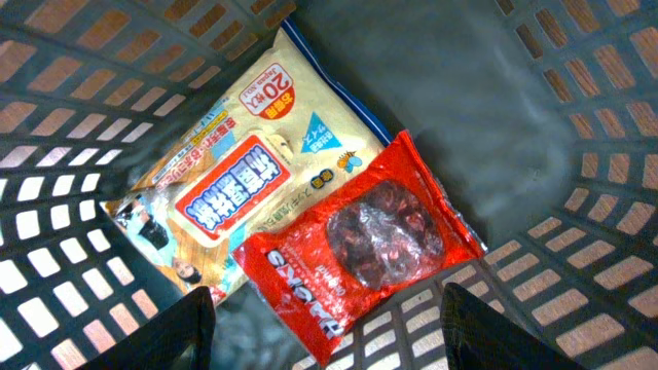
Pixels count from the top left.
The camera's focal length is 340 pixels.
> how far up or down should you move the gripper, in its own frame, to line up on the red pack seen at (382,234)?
7.0 cm down
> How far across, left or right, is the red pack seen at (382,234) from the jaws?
4.0 cm to the right
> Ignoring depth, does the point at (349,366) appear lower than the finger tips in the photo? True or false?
true
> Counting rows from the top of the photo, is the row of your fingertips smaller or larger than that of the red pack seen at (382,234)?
larger
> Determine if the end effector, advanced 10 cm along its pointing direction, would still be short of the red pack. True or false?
true
